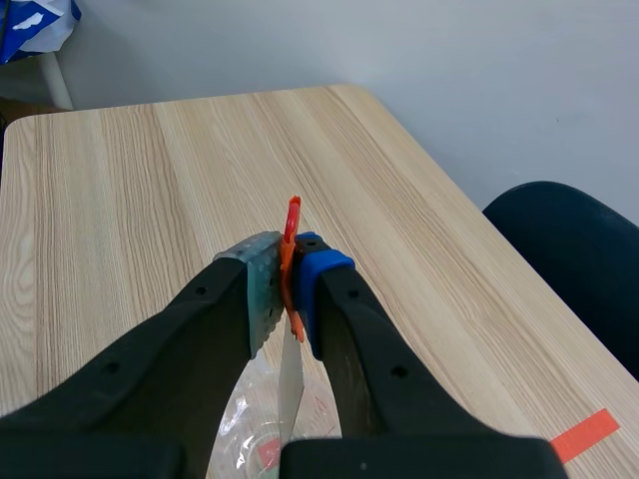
the point at (328, 78) depth value (mm)	756
the point at (126, 156) camera distance (mm)	540
est. distance the point at (390, 288) to the point at (126, 156) (mm)	402
est. distance the point at (561, 405) to the point at (328, 78) (mm)	646
